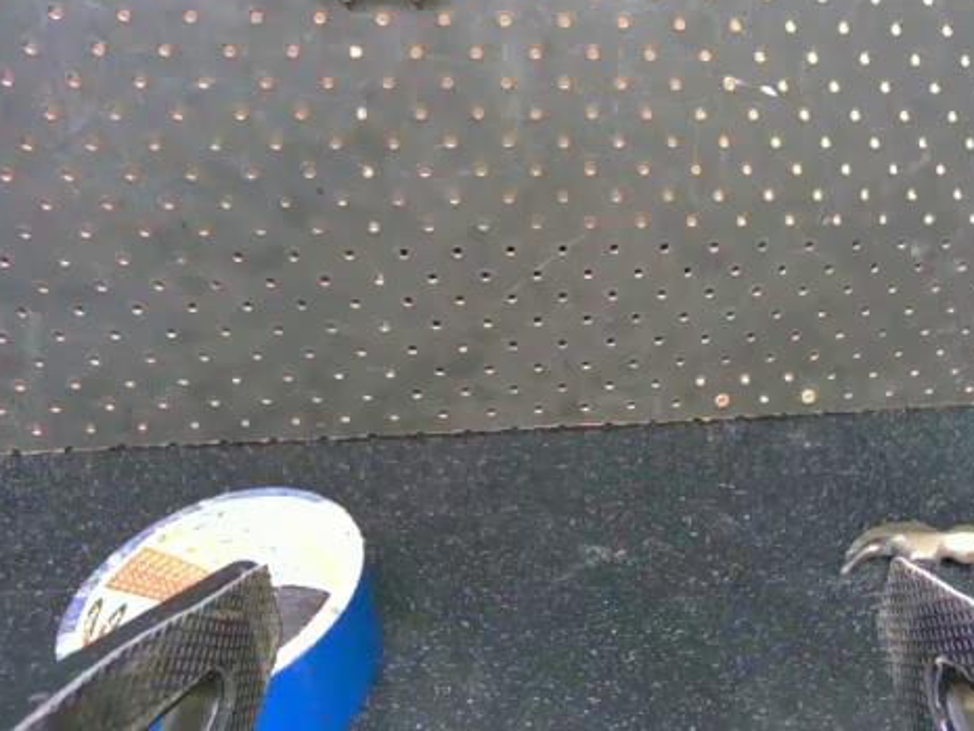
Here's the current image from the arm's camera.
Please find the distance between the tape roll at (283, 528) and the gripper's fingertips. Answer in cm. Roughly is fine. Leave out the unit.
21
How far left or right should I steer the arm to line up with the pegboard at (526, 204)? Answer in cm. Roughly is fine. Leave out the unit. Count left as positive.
3
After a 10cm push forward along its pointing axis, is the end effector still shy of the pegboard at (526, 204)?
Yes
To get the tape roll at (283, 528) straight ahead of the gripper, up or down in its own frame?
down
